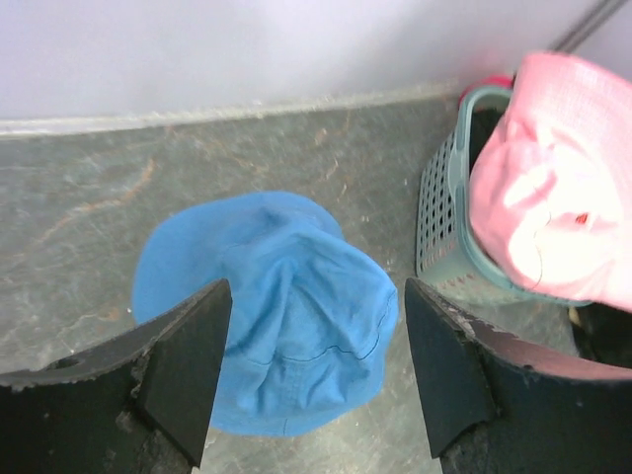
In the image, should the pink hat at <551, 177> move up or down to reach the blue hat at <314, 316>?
down

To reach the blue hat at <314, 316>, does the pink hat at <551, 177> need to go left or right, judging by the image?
left

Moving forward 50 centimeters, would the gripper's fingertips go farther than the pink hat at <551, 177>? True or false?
true

